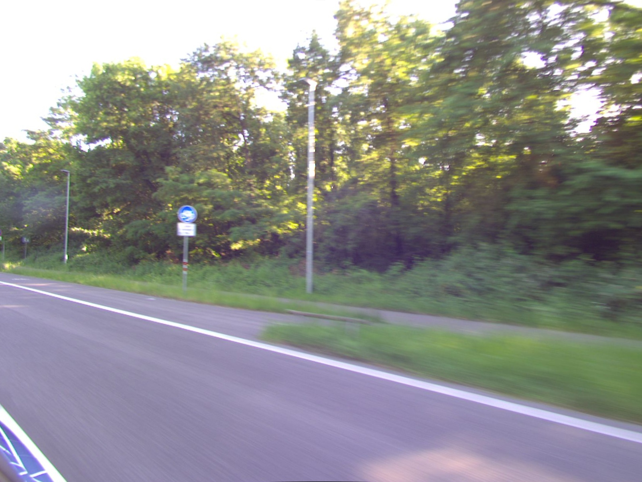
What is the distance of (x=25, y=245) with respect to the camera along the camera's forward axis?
4427 cm

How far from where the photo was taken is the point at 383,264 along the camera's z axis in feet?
61.3

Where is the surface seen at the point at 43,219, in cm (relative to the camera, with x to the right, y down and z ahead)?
(-2933, -219, 4262)

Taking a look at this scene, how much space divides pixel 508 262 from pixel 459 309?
84.8 inches

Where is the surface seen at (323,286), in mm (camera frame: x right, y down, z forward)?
(109, 1755, 15690)

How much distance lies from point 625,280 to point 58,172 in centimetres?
4764

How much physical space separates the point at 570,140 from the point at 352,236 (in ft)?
29.7

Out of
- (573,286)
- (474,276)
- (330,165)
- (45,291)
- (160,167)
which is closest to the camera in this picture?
(573,286)

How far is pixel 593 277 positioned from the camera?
11.1 m

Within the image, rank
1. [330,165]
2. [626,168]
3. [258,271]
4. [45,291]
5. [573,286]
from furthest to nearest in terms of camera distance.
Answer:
[330,165] → [258,271] → [45,291] → [573,286] → [626,168]

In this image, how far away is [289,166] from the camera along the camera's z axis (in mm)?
21964

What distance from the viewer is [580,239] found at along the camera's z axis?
1208 centimetres

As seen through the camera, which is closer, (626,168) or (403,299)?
(626,168)

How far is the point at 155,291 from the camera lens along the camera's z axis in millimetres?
14882

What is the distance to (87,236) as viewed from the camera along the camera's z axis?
42.5 metres

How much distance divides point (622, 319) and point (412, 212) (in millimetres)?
10196

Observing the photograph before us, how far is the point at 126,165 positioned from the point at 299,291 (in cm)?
2155

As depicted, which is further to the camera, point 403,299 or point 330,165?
point 330,165

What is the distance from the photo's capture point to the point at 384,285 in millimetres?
14521

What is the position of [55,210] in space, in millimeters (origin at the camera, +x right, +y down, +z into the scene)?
(-27975, -3134, 42408)

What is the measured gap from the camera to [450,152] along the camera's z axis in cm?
1207

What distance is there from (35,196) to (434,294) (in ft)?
157

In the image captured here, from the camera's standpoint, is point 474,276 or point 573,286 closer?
point 573,286
